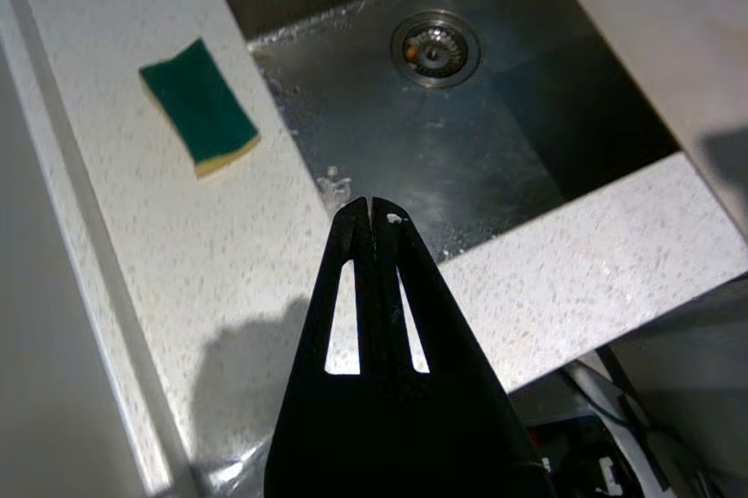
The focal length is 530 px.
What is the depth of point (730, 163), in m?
0.435
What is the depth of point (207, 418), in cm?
35.2
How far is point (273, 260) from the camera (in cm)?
38.7
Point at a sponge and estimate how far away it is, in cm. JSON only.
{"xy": [184, 80], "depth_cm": 41.7}
